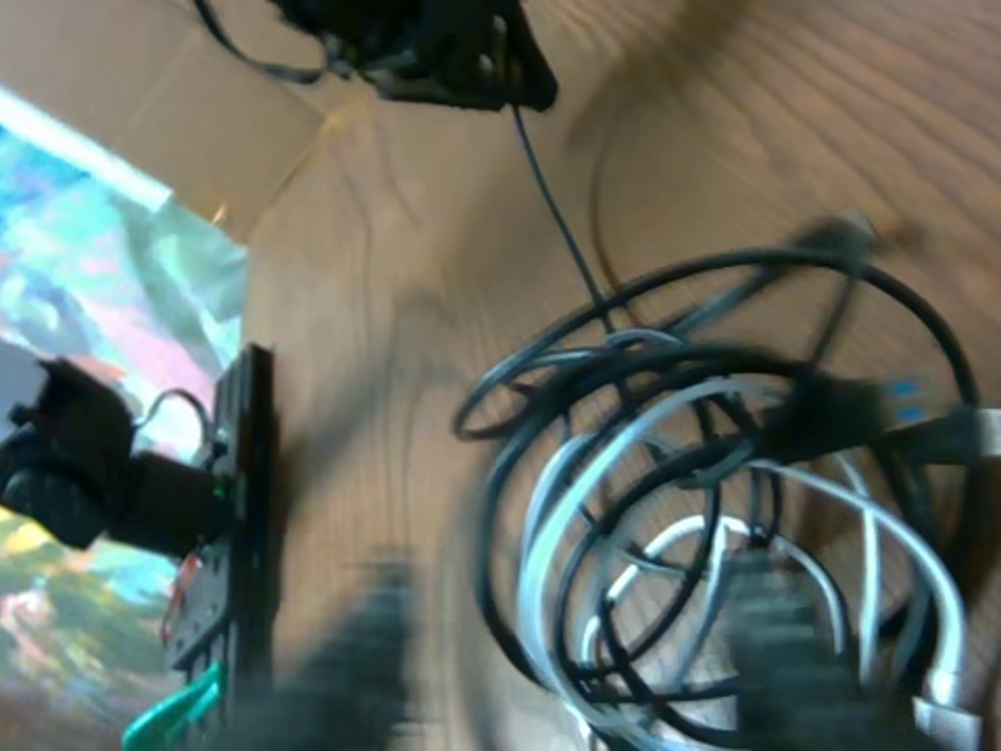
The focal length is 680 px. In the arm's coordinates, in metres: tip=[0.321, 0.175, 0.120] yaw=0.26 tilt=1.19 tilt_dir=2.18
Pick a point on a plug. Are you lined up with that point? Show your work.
Plug: at (945, 722)
Where the gripper would land if lowered straight down: (883, 732)
Error right in the picture ≈ 0.016 m
Error up in the picture ≈ 0.000 m
Picture right, in the arm's axes = (cos(yaw), sin(yaw)) = (cos(0.26), sin(0.26)) = (0.966, 0.257)
Picture up, in the arm's axes = (-sin(yaw), cos(yaw)) = (-0.257, 0.966)
Move = error right × picture right + error up × picture up = 0.016 × (0.966, 0.257) + 0.000 × (-0.257, 0.966) = (0.015, 0.004) m
Target = tip + move = (0.321, 0.175) + (0.015, 0.004) = (0.336, 0.179) m
Distance to move = √(0.015² + 0.004²) = 0.016 m
Lined up (within 0.02 m)? 0.016 < 0.02, so yes
